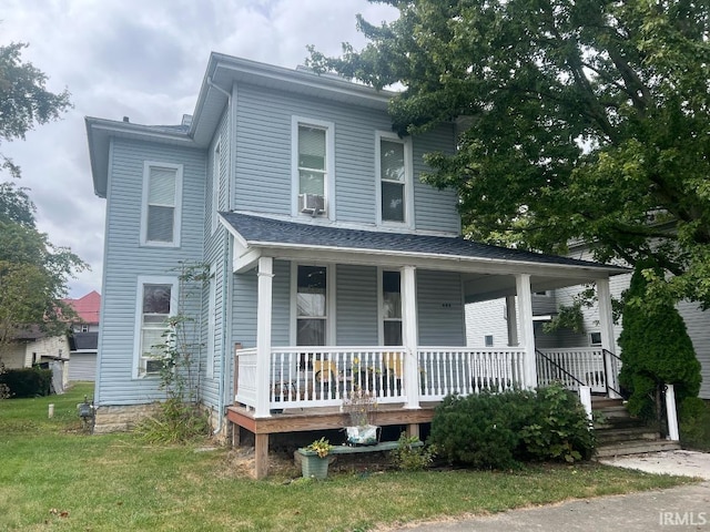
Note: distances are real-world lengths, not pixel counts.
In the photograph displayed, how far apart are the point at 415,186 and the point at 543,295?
1189 cm

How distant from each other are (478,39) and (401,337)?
19.5ft

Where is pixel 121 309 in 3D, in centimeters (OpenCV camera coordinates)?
(-525, 98, 1128)

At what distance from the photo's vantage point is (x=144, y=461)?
7.89m

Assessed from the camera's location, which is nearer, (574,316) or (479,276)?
(479,276)

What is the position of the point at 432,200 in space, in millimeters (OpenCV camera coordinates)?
(1739, -1489, 11320)

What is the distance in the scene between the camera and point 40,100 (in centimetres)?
2456

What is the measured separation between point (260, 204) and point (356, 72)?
11.6 ft

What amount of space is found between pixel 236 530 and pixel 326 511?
0.96 metres

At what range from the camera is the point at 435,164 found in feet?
35.1

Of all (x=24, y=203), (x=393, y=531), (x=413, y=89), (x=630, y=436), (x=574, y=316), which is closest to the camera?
(x=393, y=531)

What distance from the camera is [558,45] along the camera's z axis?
10.1 metres

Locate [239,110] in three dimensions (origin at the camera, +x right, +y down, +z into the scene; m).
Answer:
(-2.23, -3.00, 9.67)

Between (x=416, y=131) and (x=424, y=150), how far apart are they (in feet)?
2.90

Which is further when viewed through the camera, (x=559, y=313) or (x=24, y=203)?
(x=24, y=203)

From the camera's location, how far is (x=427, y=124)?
1050 cm

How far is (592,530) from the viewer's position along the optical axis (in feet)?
15.3

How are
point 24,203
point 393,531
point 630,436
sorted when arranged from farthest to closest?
point 24,203 > point 630,436 > point 393,531

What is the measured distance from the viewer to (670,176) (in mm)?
8812

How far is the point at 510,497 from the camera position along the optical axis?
18.5 ft

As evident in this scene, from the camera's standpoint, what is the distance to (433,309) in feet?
34.8

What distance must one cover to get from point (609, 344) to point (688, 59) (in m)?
5.21

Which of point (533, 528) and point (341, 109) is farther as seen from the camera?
point (341, 109)
